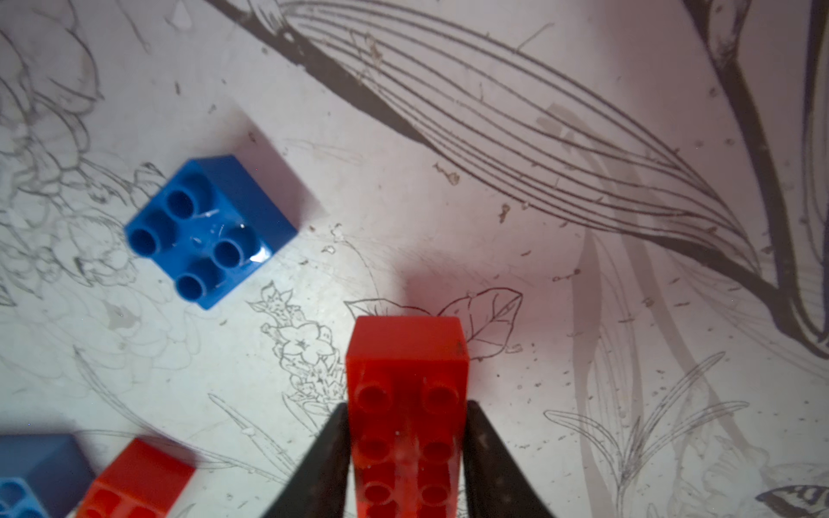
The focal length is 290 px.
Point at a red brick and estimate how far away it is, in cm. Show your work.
Position in the image: (405, 403)
Endpoints: (349, 417), (465, 417)
Apparent size = 465 - 349 = 116 px
True size ≈ 3.2 cm
Distance from the camera = focal length × true size / apparent size = 290 × 3.2 / 116 = 8.0 cm
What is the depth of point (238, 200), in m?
0.083
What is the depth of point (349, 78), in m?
0.086
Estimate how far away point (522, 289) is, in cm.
10.8
